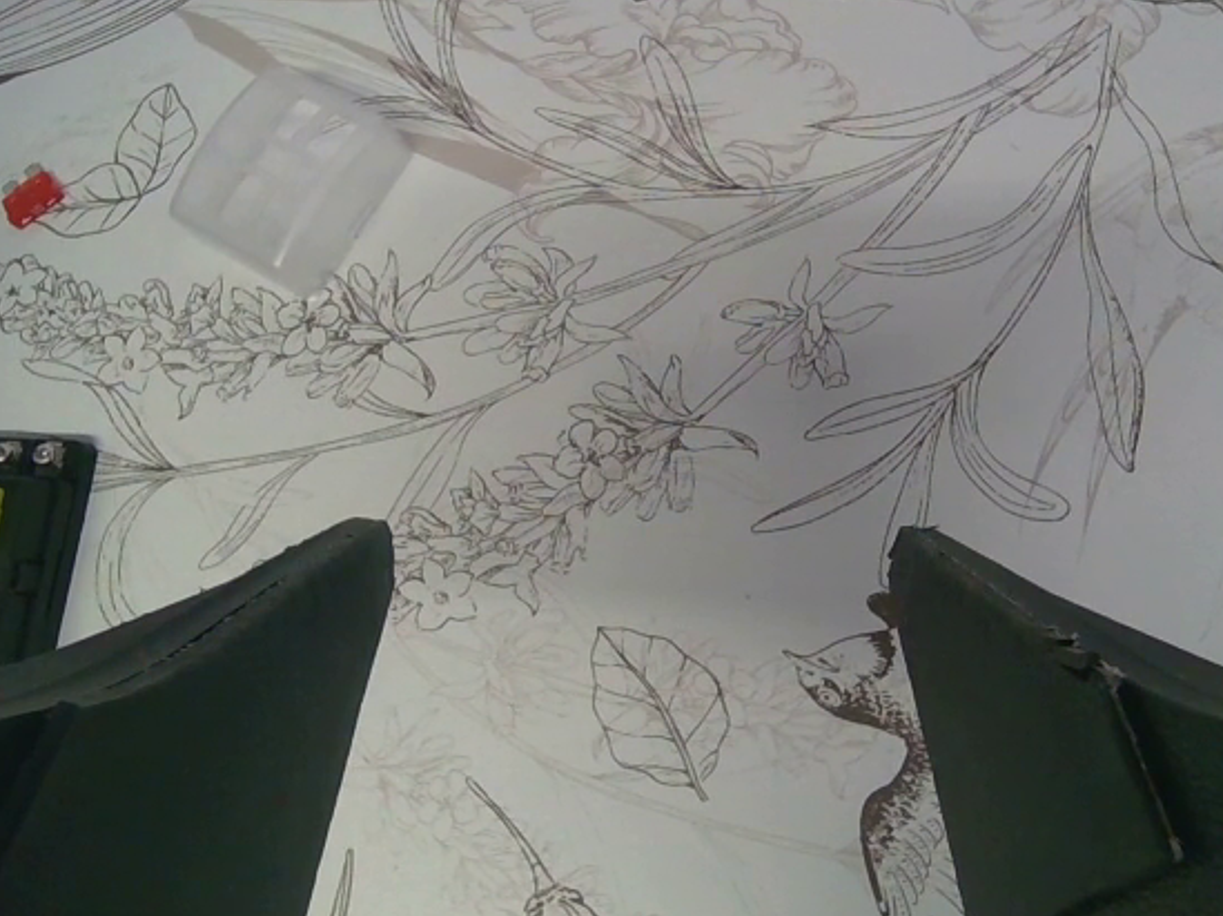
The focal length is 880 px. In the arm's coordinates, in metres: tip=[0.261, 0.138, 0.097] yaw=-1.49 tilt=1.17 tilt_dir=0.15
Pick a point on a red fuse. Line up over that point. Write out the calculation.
Red fuse: at (30, 199)
Where the gripper would land: (681, 601)
Gap right in the picture ≈ -0.220 m
Gap up in the picture ≈ 0.135 m
Picture right, in the arm's axes = (cos(yaw), sin(yaw)) = (cos(-1.49), sin(-1.49)) = (0.081, -0.997)
Picture up, in the arm's axes = (-sin(yaw), cos(yaw)) = (0.997, 0.081)
Move = gap right * picture right + gap up * picture up = -0.220 * (0.081, -0.997) + 0.135 * (0.997, 0.081) = (0.117, 0.230) m
Target = tip + move = (0.261, 0.138) + (0.117, 0.230) = (0.378, 0.368) m
Length of the move = sqrt(0.117^2 + 0.230^2) = 0.258 m
Lined up before the move (within 0.02 m)? 0.258 >= 0.02, so no
